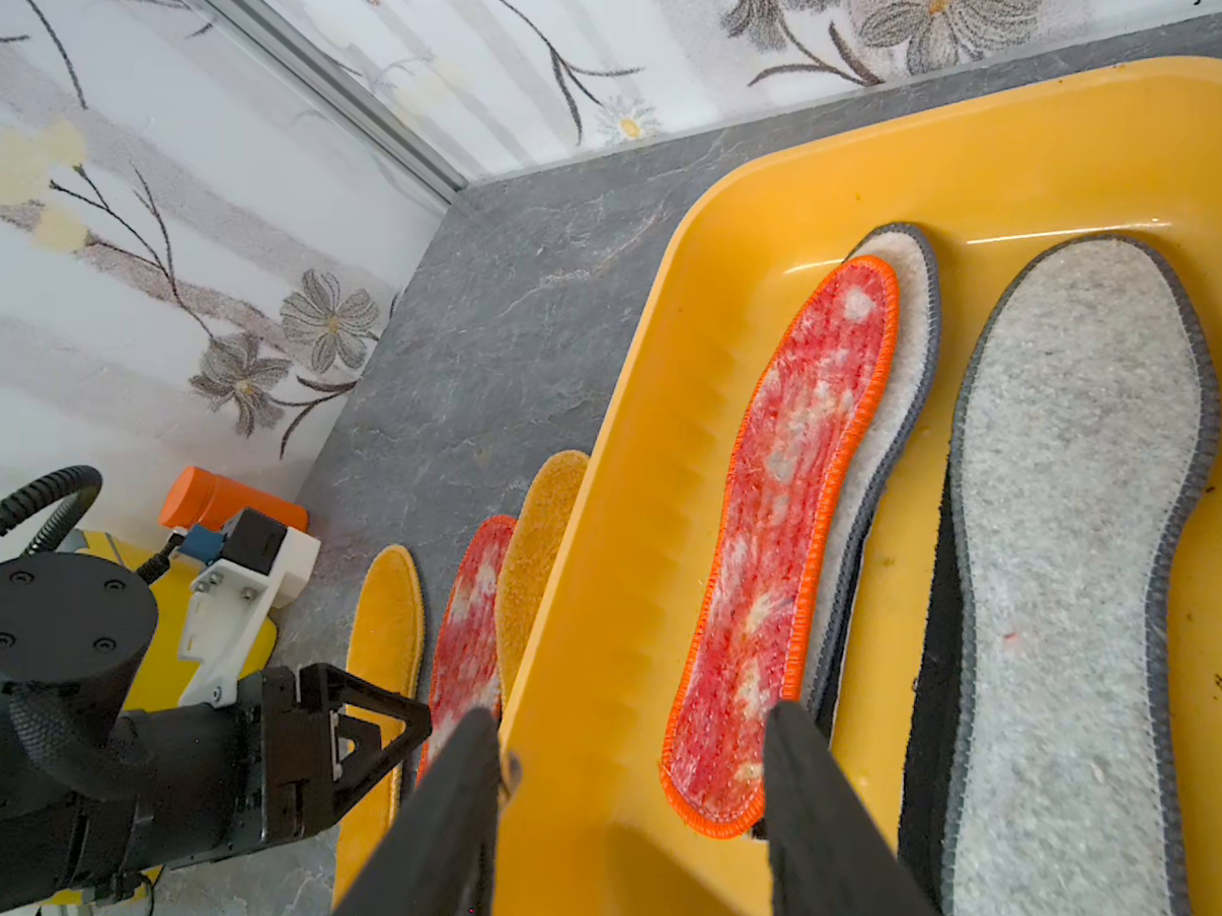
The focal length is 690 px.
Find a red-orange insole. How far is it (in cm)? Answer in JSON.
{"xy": [824, 381], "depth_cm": 31.6}
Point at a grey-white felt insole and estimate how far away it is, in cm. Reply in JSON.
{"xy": [1087, 414], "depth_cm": 24.9}
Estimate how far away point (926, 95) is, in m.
0.40
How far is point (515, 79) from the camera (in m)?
0.64
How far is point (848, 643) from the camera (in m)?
0.28
